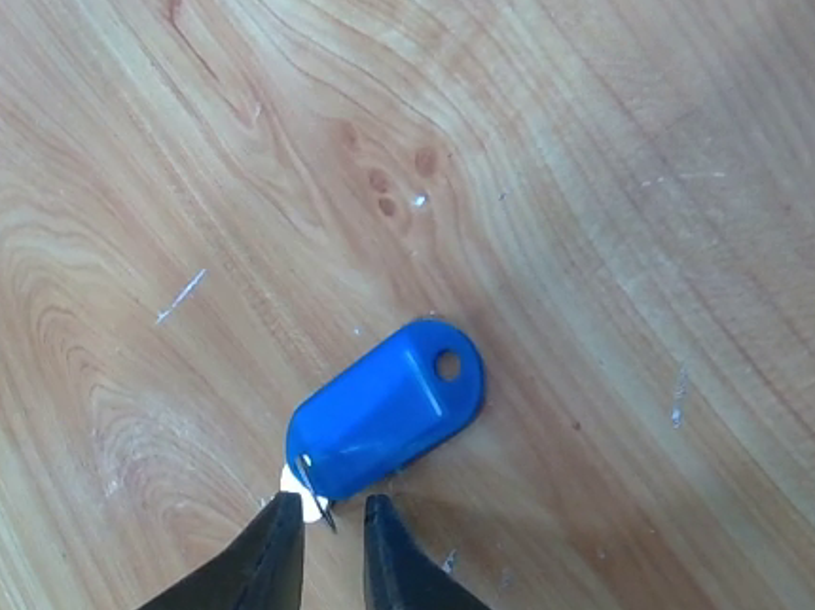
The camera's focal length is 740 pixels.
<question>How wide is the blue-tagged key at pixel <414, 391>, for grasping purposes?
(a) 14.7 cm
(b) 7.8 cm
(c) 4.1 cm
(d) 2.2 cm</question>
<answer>d</answer>
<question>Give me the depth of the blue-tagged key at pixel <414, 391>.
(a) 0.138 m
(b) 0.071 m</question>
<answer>a</answer>
